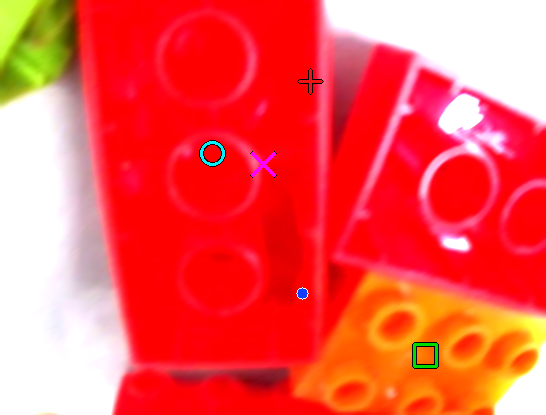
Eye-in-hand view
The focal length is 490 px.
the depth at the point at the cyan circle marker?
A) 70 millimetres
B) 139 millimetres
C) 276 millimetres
A
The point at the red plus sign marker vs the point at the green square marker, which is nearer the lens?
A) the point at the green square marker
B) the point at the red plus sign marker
B
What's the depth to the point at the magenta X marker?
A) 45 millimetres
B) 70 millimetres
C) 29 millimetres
B
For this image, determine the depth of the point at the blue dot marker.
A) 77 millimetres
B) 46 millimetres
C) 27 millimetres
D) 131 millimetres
A
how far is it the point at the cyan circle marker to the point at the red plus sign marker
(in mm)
18 millimetres
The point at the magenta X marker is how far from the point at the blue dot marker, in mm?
22 millimetres
